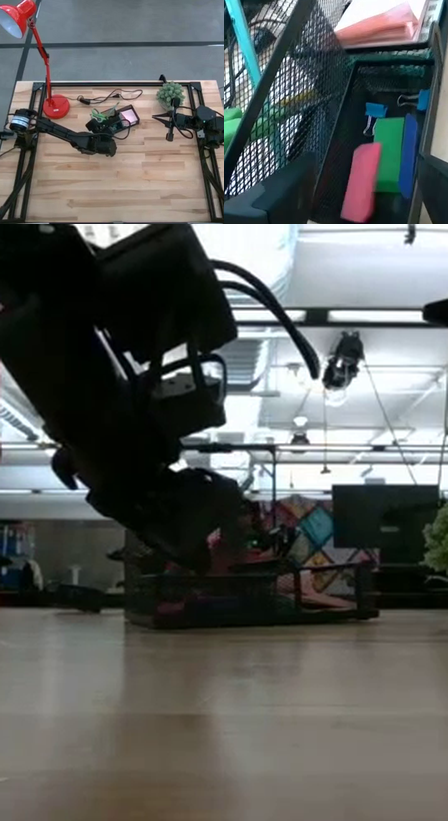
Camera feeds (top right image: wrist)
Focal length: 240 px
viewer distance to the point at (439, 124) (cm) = 15.6
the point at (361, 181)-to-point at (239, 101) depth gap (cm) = 11.5
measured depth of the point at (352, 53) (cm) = 16.8
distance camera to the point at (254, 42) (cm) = 28.0
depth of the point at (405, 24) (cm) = 15.2
